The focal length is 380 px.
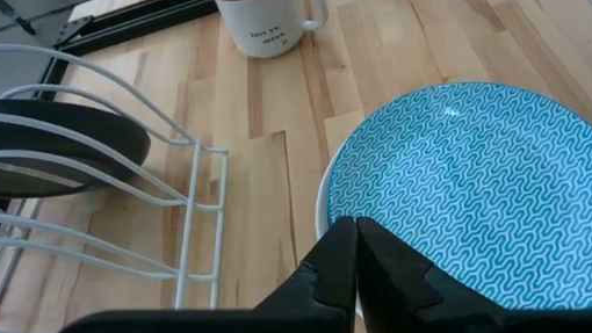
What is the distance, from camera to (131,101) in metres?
0.532

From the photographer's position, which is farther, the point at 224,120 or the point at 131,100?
the point at 131,100

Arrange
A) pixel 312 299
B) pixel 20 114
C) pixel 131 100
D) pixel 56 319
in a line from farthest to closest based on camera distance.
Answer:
pixel 131 100 > pixel 56 319 > pixel 20 114 > pixel 312 299

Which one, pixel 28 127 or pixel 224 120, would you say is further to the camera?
pixel 224 120

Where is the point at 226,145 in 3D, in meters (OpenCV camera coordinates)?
(-0.077, -0.024, 0.432)

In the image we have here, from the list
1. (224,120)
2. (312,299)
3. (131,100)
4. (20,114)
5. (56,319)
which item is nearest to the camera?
(312,299)

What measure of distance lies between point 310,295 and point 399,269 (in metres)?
0.020

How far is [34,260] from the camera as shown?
422 millimetres

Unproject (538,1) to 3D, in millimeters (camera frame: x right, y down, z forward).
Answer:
(280, -191, 412)

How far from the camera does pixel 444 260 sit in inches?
10.48

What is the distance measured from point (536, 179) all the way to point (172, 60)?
0.490 metres

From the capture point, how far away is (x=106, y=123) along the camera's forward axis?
36.5 centimetres

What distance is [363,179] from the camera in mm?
320

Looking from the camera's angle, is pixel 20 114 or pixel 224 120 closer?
pixel 20 114

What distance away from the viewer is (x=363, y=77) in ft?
1.400

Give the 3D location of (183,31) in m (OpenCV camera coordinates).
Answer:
(-0.173, -0.209, 0.594)

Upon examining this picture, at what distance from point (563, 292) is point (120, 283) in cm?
37.0

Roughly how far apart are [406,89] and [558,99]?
0.144 meters

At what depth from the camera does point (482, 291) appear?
0.246 m

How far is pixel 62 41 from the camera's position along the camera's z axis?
651mm

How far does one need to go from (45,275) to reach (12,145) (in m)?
0.154

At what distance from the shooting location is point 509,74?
14.52 inches

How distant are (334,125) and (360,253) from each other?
322 mm
